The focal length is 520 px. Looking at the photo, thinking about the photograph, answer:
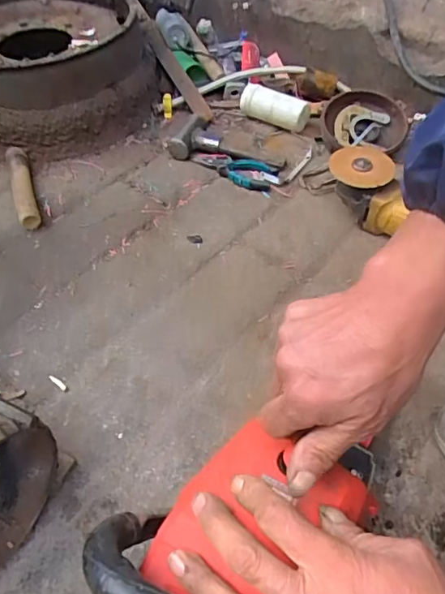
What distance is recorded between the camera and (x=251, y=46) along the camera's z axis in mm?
1086

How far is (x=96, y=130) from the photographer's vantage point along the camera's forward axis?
3.100 feet

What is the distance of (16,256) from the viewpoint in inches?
30.59

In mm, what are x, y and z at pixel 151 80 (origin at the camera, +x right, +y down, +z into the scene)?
(-141, -430, 1044)

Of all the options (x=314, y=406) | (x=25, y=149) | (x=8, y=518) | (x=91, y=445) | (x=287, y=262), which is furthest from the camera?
(x=25, y=149)

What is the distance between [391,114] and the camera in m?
0.929

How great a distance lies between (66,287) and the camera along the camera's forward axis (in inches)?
28.98

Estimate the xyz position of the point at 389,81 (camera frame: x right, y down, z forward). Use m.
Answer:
(0.307, -0.394, 0.962)

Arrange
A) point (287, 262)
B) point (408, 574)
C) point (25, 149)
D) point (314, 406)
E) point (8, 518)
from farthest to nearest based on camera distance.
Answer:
point (25, 149) > point (287, 262) > point (8, 518) > point (314, 406) > point (408, 574)

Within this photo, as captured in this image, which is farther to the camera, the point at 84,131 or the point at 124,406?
the point at 84,131

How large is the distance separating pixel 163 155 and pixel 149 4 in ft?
1.353

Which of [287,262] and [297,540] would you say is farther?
[287,262]

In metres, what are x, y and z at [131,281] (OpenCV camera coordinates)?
(-0.130, -0.022, 0.738)

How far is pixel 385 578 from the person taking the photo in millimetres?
266

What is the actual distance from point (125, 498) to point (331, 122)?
69.7 centimetres

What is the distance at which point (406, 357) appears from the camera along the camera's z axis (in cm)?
30.3

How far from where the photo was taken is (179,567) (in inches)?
12.04

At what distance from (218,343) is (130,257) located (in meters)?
0.209

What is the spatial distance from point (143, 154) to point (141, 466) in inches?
23.72

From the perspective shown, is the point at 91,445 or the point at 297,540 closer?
the point at 297,540

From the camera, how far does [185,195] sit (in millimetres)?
878

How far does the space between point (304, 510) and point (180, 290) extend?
16.97 inches

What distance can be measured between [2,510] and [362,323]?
41.4cm
